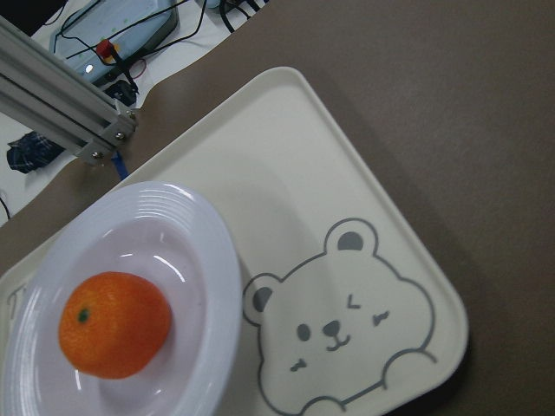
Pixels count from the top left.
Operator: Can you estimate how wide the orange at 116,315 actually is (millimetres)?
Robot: 65 millimetres
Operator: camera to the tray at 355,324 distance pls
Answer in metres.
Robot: 0.24 metres
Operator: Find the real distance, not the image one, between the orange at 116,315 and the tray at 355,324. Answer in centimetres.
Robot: 14 centimetres
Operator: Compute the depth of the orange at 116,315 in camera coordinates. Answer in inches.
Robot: 9 inches
